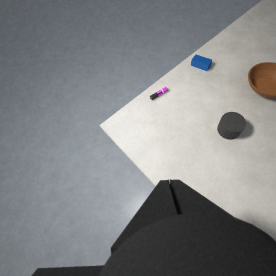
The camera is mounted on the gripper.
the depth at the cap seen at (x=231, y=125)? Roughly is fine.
The depth is 282 mm.

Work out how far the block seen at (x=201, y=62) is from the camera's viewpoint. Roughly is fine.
It's about 376 mm away.

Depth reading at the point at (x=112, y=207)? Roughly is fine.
Somewhere near 898 mm.

